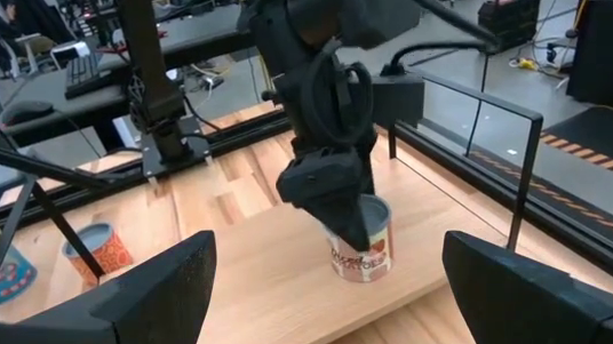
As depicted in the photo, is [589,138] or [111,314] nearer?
[111,314]

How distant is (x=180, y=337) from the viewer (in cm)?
8.0

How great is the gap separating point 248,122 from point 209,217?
10.88 inches

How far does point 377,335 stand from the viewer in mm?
346

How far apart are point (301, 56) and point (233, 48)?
31.56 inches

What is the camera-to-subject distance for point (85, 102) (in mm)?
962

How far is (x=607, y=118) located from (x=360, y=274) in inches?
92.97

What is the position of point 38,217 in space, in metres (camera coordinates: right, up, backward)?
(-0.470, -0.080, -0.634)

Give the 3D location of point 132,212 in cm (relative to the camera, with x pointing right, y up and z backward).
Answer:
(-28.7, -6.6, -60.0)

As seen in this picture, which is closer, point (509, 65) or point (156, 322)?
point (156, 322)

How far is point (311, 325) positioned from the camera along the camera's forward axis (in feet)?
1.048

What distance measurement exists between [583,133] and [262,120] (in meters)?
1.963

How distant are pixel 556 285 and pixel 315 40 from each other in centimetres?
22.6

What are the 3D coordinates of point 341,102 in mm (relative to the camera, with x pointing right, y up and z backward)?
(27, 54, -289)

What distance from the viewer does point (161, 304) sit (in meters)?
0.071

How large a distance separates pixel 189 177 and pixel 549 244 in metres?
0.544

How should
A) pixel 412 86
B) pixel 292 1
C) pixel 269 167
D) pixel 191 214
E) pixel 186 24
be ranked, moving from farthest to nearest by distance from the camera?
pixel 186 24 > pixel 269 167 > pixel 191 214 > pixel 412 86 > pixel 292 1

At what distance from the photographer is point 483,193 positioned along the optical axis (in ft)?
1.604

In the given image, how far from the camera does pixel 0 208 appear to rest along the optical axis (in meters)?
0.656

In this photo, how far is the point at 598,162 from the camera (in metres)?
1.757

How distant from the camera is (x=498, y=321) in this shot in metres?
0.083

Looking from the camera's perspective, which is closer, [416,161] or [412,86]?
[412,86]

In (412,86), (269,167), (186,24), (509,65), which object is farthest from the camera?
(509,65)
